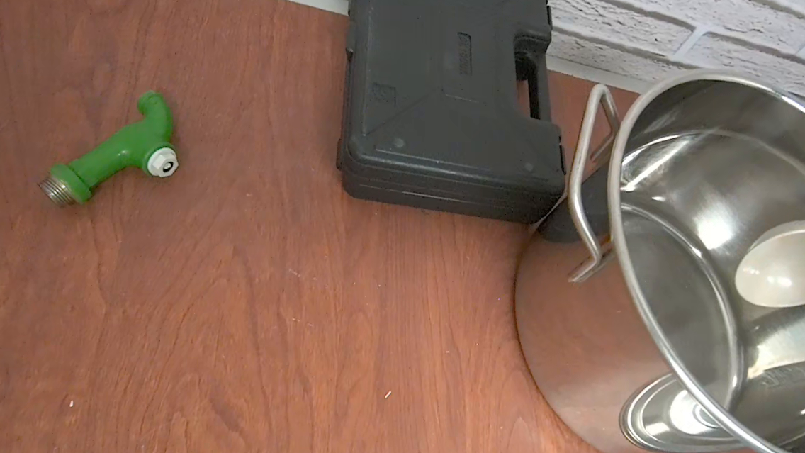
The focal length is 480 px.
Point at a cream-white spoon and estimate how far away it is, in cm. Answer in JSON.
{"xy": [803, 264], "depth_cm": 34.5}
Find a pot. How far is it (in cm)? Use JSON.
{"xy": [671, 370], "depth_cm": 25.1}
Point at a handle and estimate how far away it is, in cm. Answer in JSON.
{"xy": [600, 96], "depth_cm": 29.5}
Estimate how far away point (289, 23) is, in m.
0.449
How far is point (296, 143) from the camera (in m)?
0.412
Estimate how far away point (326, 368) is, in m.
0.362
